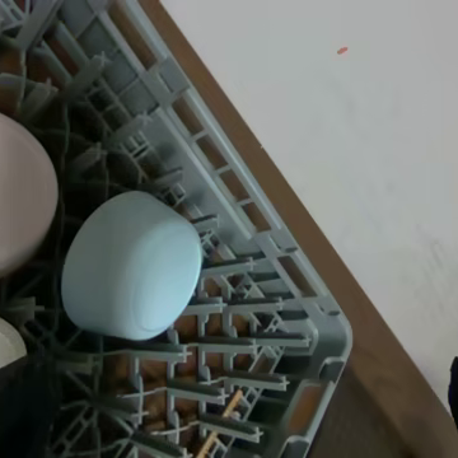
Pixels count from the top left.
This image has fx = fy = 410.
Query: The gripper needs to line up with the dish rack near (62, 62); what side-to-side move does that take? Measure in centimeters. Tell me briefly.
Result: About 17.5 cm left.
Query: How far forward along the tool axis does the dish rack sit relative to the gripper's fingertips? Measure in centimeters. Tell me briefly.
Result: Close to 34.0 cm.
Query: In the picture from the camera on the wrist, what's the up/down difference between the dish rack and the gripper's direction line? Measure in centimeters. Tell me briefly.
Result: The dish rack is 4.4 cm up.
